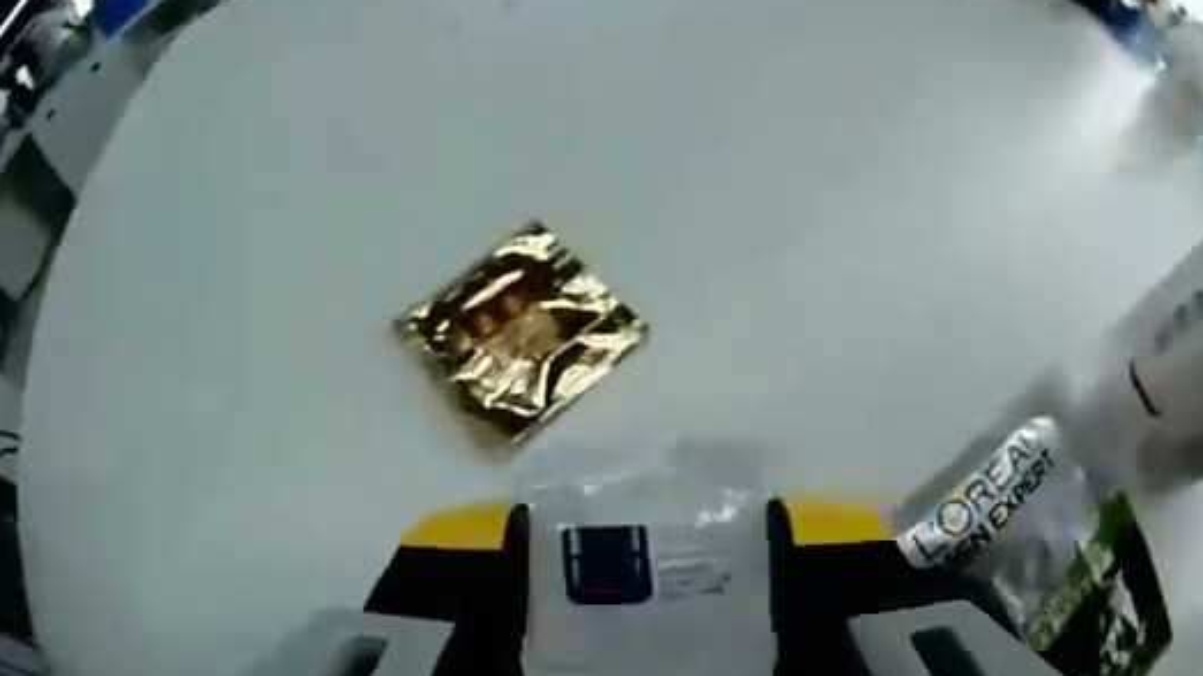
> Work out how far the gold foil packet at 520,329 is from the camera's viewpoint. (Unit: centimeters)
15.3 cm, roughly.
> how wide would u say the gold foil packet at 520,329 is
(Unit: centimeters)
That'd be about 6.0 cm.
